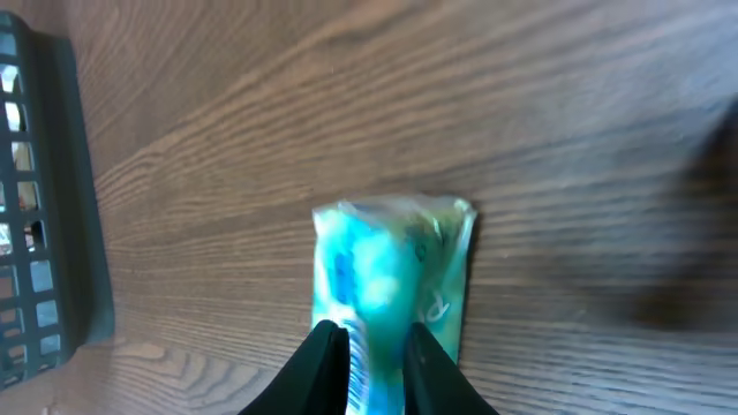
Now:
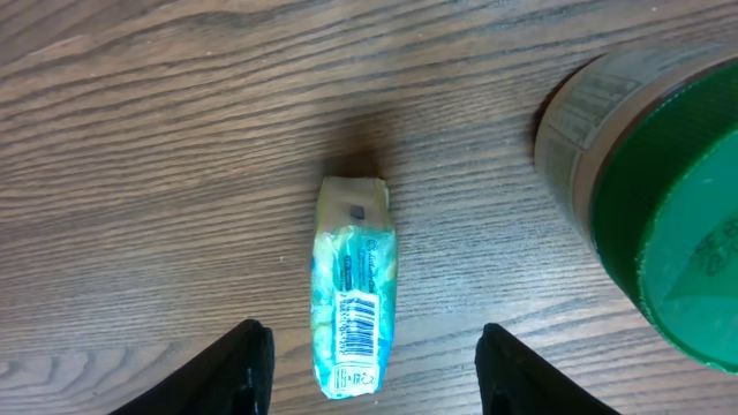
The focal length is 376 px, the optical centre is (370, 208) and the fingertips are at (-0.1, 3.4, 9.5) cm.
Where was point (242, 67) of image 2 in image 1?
[356, 79]
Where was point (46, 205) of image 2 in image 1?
[211, 210]
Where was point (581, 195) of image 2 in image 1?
out of view
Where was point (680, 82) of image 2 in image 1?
out of view
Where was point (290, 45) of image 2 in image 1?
[398, 54]
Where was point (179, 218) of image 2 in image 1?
[286, 232]
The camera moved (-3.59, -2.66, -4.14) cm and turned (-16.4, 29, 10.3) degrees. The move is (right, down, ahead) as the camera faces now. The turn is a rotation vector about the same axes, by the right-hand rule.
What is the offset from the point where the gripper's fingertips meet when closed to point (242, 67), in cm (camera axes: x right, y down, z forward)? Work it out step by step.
Same point in image 1: (356, 79)
Lens distortion: small
With the camera's turn undone = (356, 79) rotated by (16.4, -29, -10.3) degrees = (71, -77)
Disparity in x = 71 - 242 = -171 px
Pixels from centre = 71 - 370 = -299 px
Depth = (focal length * move right - pixels from centre * move ahead) / disparity = (376 * (-3.59) - (-299) * (-4.14)) / (-171) = (-1349.84 - 1237.86) / (-171) = -2587.7 / (-171) = 15.1 cm
Right of the camera = (x - centre x) * depth / focal length = (242 - 370) * 15.1 / 376 = -5.1 cm
Down from the camera = (y - centre y) * depth / focal length = (67 - 208) * 15.1 / 376 = -5.7 cm
From the fingertips = (right, down, depth) - fingertips = (-5.1, -5.7, 15.1) - (-0.1, 3.4, 9.5) = (-5.0, -9.1, 5.6) cm
Would the fingertips close on that exact spot? no
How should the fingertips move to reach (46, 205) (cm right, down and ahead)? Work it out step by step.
Same point in image 1: (211, 210)
Lens distortion: small
With the camera's turn undone = (211, 210) rotated by (16.4, -29, -10.3) degrees = (-132, 139)
Disparity in x = -132 - 46 = -178 px
Pixels from centre = -132 - 370 = -502 px
Depth = (focal length * move right - pixels from centre * move ahead) / disparity = (376 * (-3.59) - (-502) * (-4.14)) / (-178) = (-1349.84 - 2078.28) / (-178) = -3428.12 / (-178) = 19.3 cm
Right of the camera ≈ -16.9 cm
Down from the camera ≈ -0.1 cm
From the fingertips = (right, down, depth) - fingertips = (-16.9, -0.1, 19.3) - (-0.1, 3.4, 9.5) = (-16.8, -3.5, 9.8) cm
Would the fingertips close on that exact spot? no
